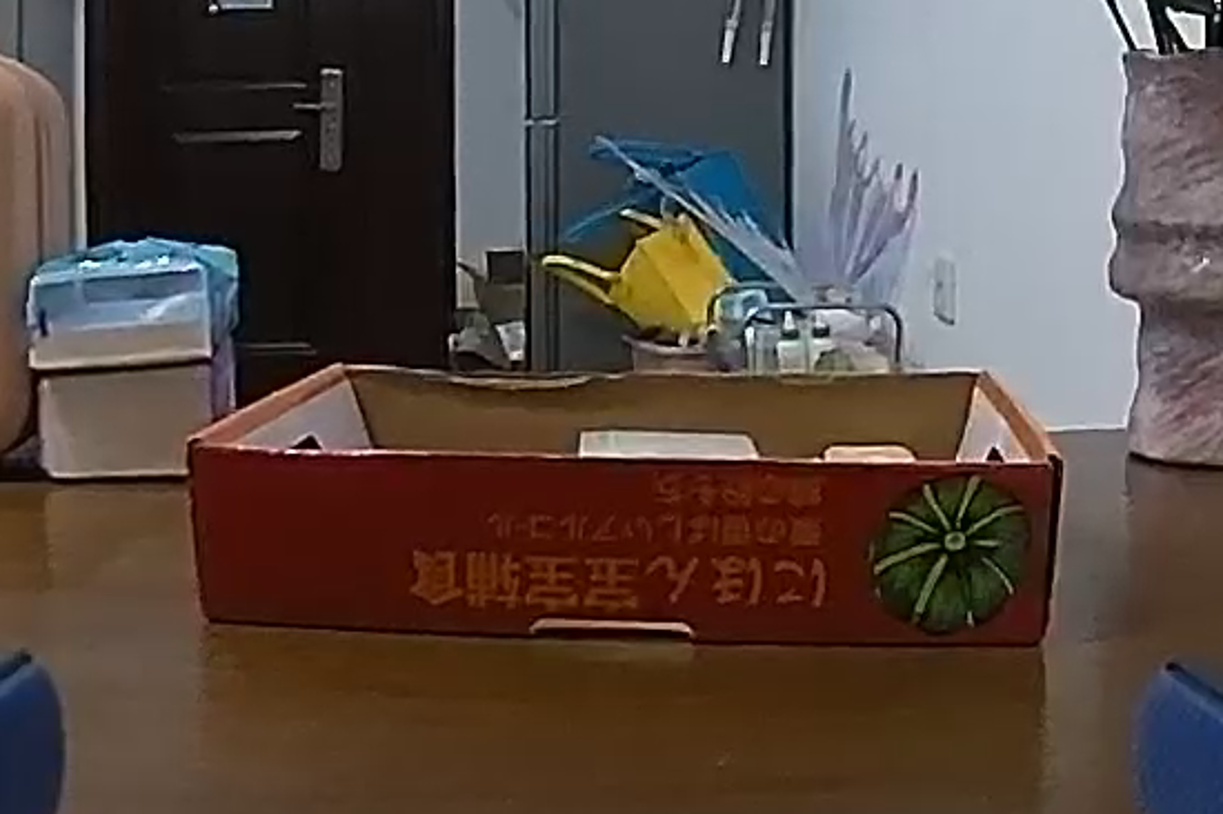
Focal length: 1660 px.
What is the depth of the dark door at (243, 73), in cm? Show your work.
Physical span ≈ 115.2 cm
Endpoints: (87, 73), (452, 75)
Apparent span = √((452 − 87)² + (75 − 73)²) = 365 px
Depth = focal length × physical span / apparent span = 1660 × 115.2 / 365 = 523.9 cm
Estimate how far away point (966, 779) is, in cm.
45.5
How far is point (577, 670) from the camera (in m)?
0.56
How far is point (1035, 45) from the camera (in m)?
1.87
